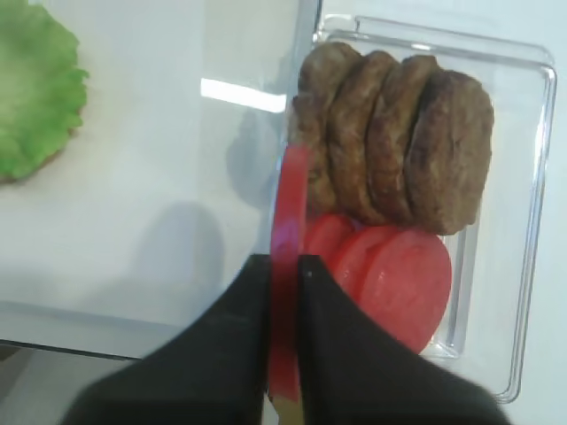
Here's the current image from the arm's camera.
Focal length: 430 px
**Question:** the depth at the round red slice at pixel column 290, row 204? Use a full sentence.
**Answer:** The camera is separated from the round red slice at pixel column 290, row 204 by 11.7 cm.

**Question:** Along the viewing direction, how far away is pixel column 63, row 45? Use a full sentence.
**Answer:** From the lens, pixel column 63, row 45 is about 23.6 cm away.

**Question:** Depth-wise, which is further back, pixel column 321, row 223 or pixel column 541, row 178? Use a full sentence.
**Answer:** Between pixel column 321, row 223 and pixel column 541, row 178, the object deeper in the scene is pixel column 541, row 178.

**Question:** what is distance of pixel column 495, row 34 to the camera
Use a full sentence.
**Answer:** Pixel column 495, row 34 lies at roughly 28.9 cm from the camera.

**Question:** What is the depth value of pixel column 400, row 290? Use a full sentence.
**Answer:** The range from the camera to pixel column 400, row 290 is 25.0 cm.

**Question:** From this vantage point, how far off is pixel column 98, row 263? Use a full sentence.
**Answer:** The camera's distance to pixel column 98, row 263 comes out to 26.3 cm.

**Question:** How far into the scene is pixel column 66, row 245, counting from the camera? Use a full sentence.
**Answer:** The camera's distance to pixel column 66, row 245 comes out to 26.0 cm.

